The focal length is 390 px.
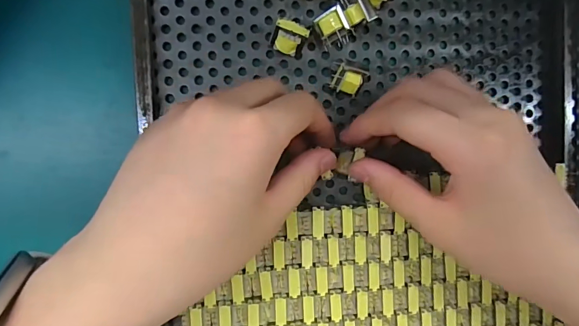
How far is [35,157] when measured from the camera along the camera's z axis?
0.751 feet

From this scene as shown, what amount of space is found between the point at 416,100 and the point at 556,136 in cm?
13.5

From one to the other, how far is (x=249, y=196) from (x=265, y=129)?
0.096 ft

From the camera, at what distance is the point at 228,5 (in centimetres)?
23.4

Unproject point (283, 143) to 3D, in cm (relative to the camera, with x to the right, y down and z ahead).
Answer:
(-0.3, -0.9, 17.7)

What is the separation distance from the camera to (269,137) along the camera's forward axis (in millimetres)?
168

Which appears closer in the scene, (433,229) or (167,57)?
(433,229)

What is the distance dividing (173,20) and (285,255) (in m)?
0.154

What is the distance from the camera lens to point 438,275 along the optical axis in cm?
24.9

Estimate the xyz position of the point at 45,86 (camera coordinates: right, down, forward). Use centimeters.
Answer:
(-14.0, -4.4, 22.5)

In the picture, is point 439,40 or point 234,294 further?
point 439,40

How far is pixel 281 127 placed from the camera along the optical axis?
176 mm

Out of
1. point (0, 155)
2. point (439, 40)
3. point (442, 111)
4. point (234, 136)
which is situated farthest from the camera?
point (439, 40)

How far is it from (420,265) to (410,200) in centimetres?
6.2

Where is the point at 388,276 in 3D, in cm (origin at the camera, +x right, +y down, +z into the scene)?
(6.1, 7.0, 24.4)

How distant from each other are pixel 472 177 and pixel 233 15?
16.1 cm

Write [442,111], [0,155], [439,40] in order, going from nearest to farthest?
[442,111], [0,155], [439,40]

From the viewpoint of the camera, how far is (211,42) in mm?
235

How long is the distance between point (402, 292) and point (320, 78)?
0.143m

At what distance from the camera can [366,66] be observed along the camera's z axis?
25.0 cm

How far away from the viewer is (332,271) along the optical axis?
0.781ft

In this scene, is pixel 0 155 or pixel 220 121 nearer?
pixel 220 121

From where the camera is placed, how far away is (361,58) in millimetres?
249
